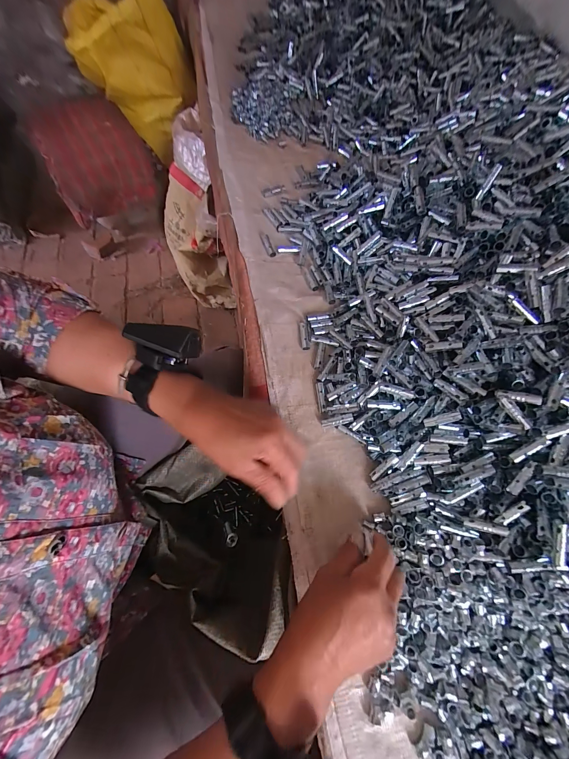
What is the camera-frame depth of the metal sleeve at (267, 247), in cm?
46.8
